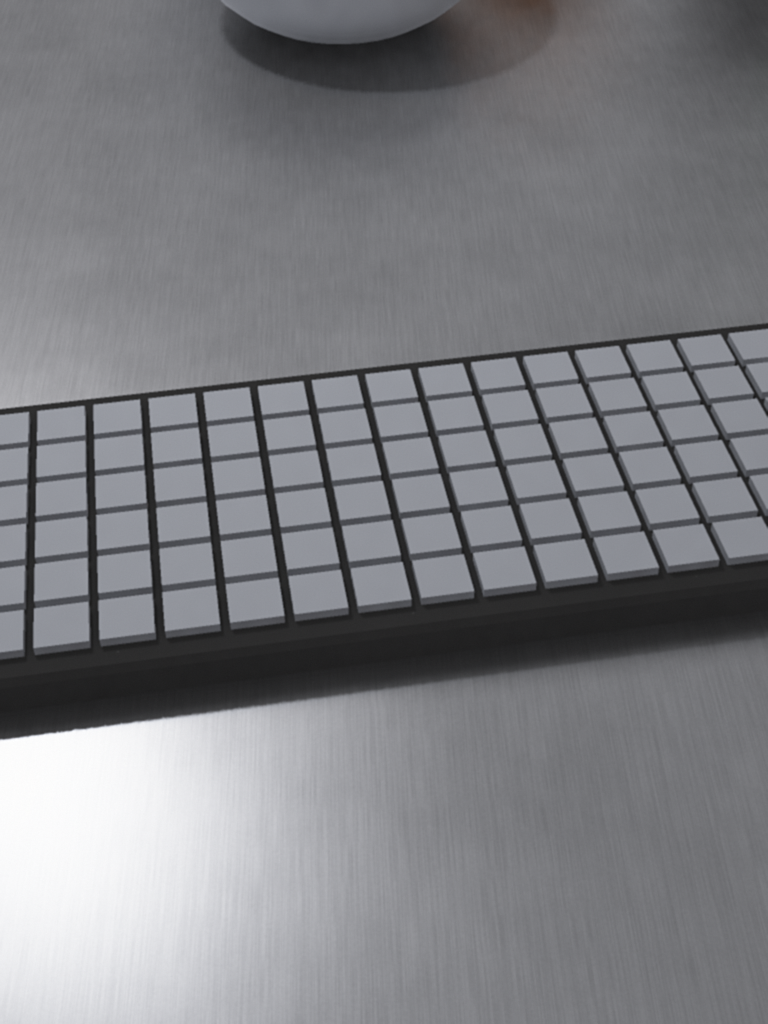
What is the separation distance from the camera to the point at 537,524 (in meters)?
0.460

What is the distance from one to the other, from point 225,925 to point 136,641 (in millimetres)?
92

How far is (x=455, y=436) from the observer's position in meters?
0.492

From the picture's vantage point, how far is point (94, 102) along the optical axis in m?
0.707

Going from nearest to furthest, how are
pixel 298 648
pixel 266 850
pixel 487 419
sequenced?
pixel 266 850 → pixel 298 648 → pixel 487 419

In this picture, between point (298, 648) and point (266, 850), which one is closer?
point (266, 850)

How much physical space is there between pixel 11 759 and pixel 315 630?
94 millimetres

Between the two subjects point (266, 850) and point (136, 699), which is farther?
point (136, 699)

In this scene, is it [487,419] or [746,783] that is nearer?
[746,783]

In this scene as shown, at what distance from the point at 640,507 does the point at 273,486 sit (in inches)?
4.66

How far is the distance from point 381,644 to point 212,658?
5.0cm

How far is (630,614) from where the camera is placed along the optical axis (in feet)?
1.453

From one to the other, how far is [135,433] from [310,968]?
204 mm

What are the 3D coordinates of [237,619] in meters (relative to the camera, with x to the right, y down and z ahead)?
(-0.043, 0.032, 0.432)

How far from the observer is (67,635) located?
1.406 feet

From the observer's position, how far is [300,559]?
0.450 metres

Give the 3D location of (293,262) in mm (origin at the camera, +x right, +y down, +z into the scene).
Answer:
(-37, -102, 602)

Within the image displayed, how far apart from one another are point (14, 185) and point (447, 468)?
0.283 metres

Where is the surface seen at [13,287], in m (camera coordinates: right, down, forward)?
(-0.149, -0.090, 0.592)

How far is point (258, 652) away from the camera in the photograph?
1.405 feet

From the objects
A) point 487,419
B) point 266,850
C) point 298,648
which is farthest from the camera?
point 487,419

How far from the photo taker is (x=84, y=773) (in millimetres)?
413

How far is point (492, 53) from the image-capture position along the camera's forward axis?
0.739m
